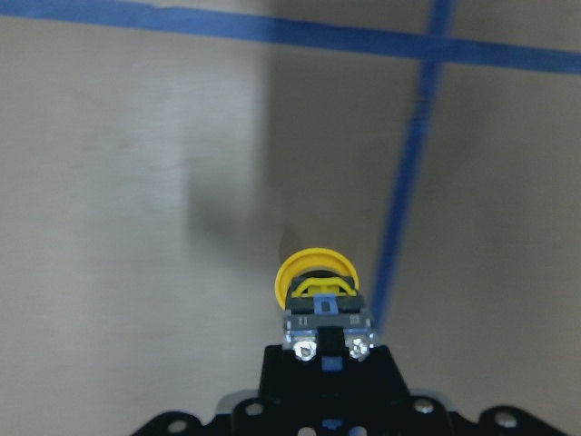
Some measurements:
[request] Work out how far the spot at pixel column 535, row 23 is from the camera's viewpoint. I need it in cm. Digits only.
[reply] 18.5
[request] Please identify which of the spot at pixel column 239, row 326 and the spot at pixel column 152, row 137 is nearest the camera.
[reply] spot at pixel column 152, row 137
[request] Order the spot at pixel column 83, row 407 and the spot at pixel column 196, row 105 by distance to the camera: which is closest?
[reply] spot at pixel column 196, row 105
[request] The spot at pixel column 535, row 23 is how far from the spot at pixel column 555, row 144? I need it in cm. Digits only.
[reply] 5.8
[request] Report the depth value at the spot at pixel column 323, row 107. I need it in cm. Digits only.
[reply] 18.8
[request] Need depth of the spot at pixel column 555, row 144 from the camera. I need it in cm. Digits only.
[reply] 20.5
